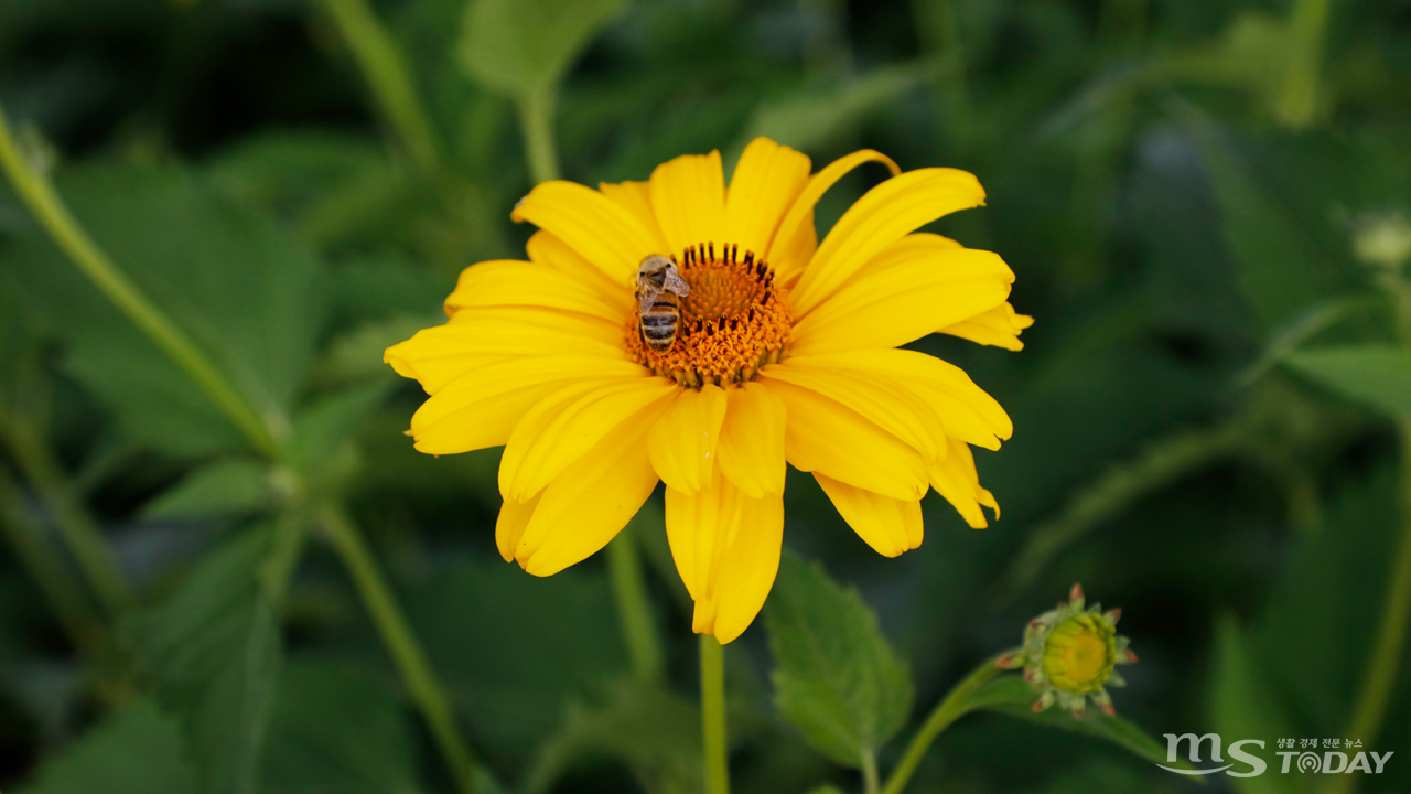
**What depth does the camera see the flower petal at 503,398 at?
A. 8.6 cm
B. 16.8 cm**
B. 16.8 cm

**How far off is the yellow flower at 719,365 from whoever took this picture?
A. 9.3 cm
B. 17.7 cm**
B. 17.7 cm

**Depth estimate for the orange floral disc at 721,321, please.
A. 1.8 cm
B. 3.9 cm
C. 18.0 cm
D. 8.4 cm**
C. 18.0 cm

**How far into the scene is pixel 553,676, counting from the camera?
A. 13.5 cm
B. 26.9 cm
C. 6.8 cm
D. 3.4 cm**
B. 26.9 cm

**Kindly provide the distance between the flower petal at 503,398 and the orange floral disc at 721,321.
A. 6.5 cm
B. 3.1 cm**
B. 3.1 cm

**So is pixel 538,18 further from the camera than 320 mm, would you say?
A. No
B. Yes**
A. No

